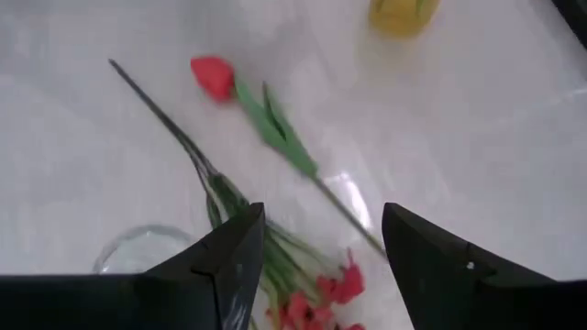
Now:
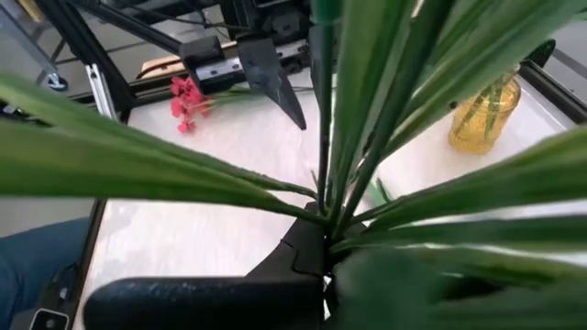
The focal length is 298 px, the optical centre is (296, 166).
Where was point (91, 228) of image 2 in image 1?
out of view
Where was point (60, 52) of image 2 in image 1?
out of view
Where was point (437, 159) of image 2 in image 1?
[355, 45]
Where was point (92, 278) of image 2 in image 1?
out of view
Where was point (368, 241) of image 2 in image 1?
on the gripper
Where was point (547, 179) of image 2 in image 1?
out of view
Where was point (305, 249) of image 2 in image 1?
on the gripper
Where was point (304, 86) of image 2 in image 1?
out of view
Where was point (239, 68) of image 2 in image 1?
out of view
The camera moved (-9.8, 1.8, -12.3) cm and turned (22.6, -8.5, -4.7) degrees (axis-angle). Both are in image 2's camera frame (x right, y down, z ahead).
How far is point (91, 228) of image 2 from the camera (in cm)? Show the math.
In image 1: out of view, so can't triangulate
Depth ≈ 43.6 cm
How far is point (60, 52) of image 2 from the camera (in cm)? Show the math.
In image 1: out of view, so can't triangulate
Depth ≈ 226.5 cm
